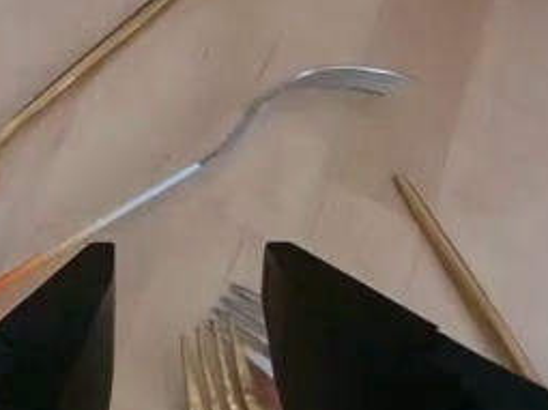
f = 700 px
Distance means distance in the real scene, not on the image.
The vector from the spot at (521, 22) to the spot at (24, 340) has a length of 0.313m.
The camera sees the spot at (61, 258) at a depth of 0.234m.
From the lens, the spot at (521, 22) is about 0.336m away.
